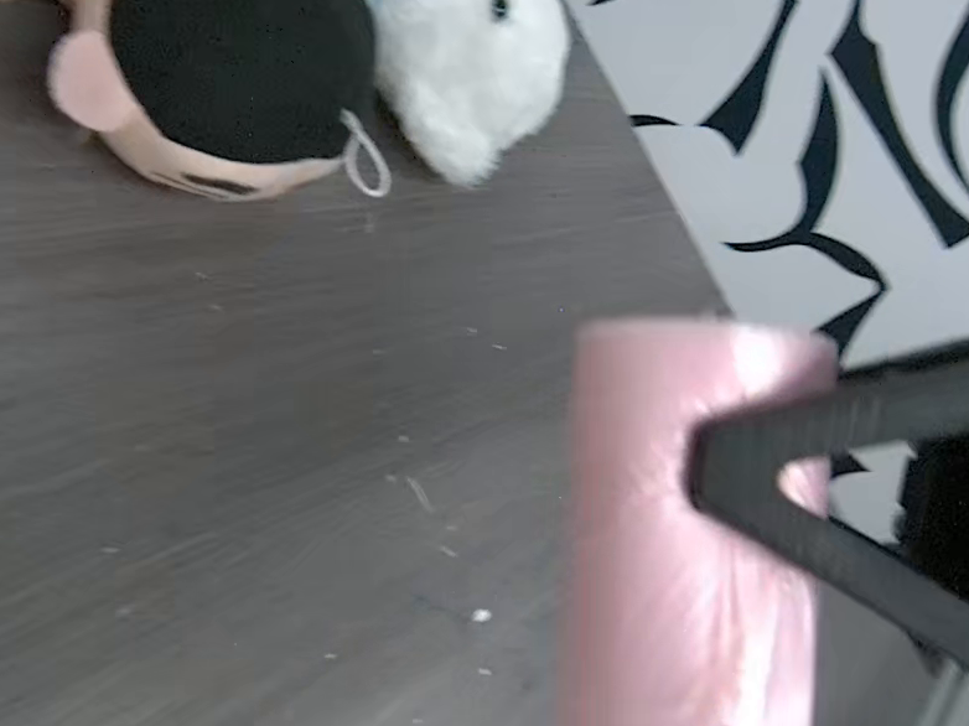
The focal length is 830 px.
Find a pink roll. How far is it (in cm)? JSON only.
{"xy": [689, 617], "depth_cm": 16.7}
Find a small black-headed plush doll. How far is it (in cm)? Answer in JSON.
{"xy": [210, 65], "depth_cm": 27.6}
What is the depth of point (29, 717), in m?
0.239
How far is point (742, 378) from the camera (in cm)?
16.4
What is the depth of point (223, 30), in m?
0.275
